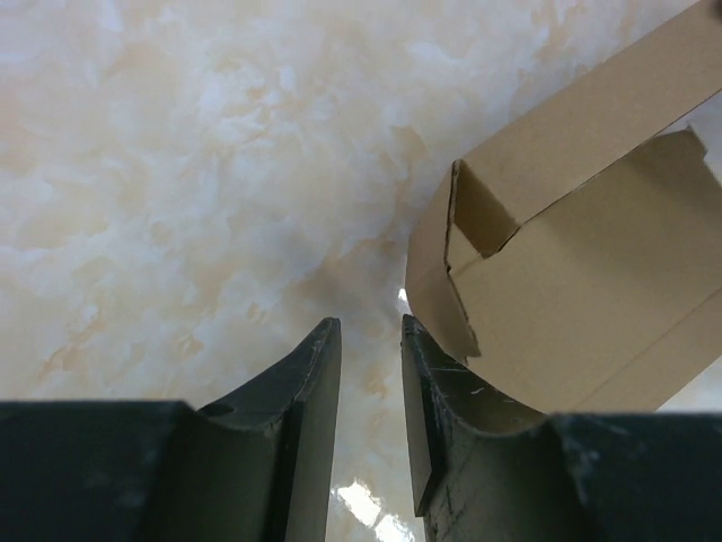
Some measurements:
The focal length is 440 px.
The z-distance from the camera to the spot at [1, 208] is 6.8 inches.
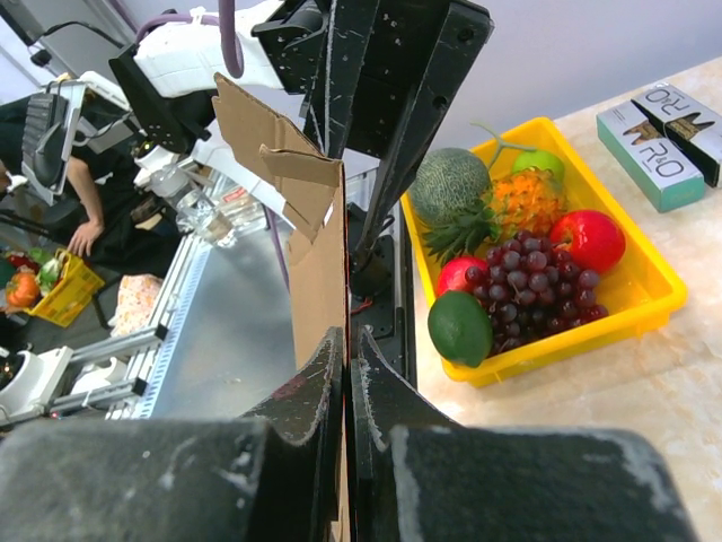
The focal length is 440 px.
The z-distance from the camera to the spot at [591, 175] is 21.6 inches.
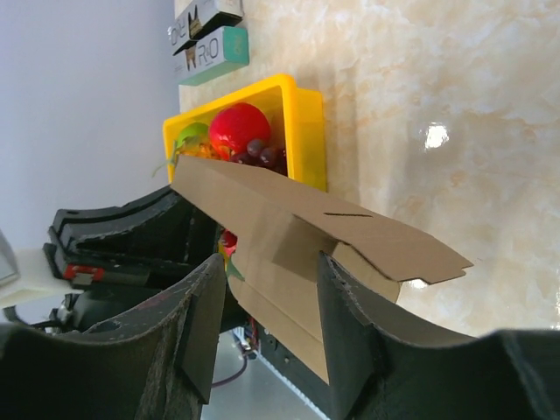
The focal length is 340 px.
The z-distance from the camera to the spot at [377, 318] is 3.1 inches.
